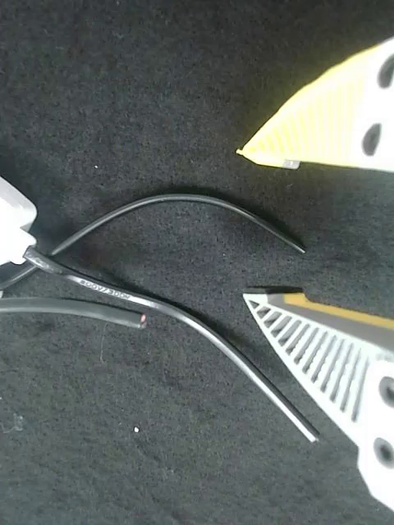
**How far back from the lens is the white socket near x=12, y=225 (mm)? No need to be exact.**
131

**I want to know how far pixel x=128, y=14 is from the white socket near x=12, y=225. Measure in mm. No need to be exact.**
84

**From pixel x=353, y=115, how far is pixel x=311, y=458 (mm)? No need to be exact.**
140

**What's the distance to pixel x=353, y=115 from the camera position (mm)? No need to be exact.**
80

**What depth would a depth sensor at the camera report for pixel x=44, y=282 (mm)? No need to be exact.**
153

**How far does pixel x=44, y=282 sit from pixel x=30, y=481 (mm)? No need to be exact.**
98

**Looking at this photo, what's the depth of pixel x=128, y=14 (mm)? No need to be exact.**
130

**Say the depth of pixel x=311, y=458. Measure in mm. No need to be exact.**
161

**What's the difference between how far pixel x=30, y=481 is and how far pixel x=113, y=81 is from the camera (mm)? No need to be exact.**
41

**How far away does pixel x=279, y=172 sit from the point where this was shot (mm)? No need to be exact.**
137

